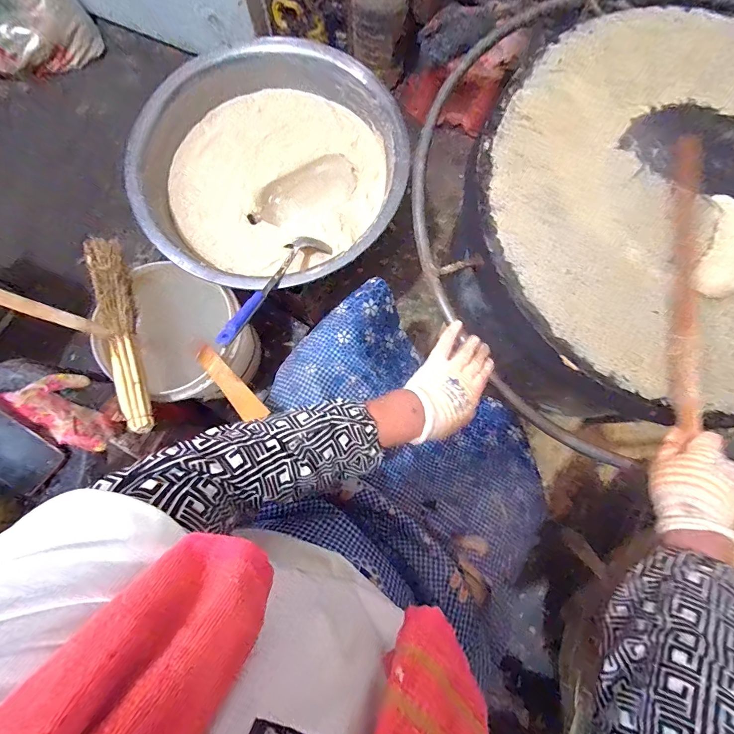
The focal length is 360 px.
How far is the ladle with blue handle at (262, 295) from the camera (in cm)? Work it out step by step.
Opposite edges: (215, 344), (325, 243)
True size across the line of sight ≈ 26.3 cm
Apparent size = √((325 − 215)² + (344 − 243)²) = 149 px
Distance = focal length × true size / apparent size = 360 × 26.3 / 149 = 63.5 cm
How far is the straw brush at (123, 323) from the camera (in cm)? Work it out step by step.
Opposite edges: (102, 238), (136, 433)
True size across the line of sight ≈ 34.1 cm
Apparent size = √((136 − 102)² + (433 − 238)²) = 198 px
Distance = focal length × true size / apparent size = 360 × 34.1 / 198 = 62.0 cm
